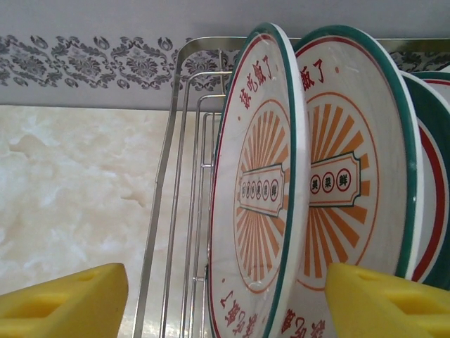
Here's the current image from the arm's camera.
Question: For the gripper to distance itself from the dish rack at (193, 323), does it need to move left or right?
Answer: right

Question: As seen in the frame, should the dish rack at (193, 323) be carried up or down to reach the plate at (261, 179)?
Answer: up

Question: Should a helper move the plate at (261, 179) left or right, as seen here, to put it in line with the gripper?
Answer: left

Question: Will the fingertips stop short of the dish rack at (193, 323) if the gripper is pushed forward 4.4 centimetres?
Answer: yes

